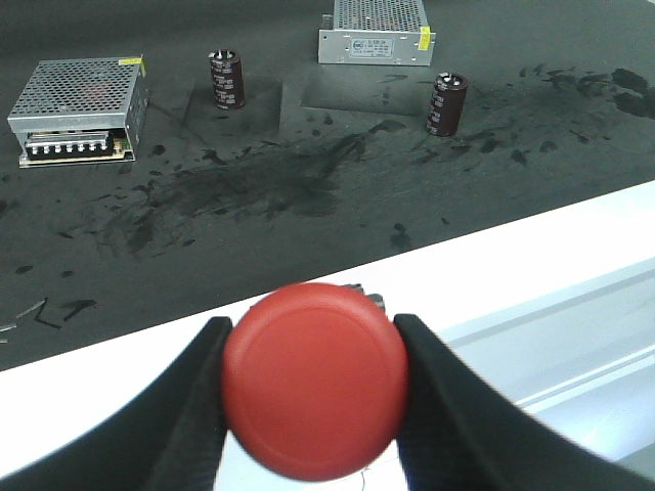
Query: Could a parallel gripper set to 0.6 inches close around the maroon capacitor located at (223, 60)?
Options: No | Yes
Result: No
Query: How long would the maroon capacitor located at (223, 60) be if I held it up to a ruler?
Options: 2 inches | 3 inches
Result: 2 inches
Query: The maroon capacitor located at (223, 60) — depth?
Options: 12 inches | 51 inches | 31 inches | 19 inches
Result: 19 inches
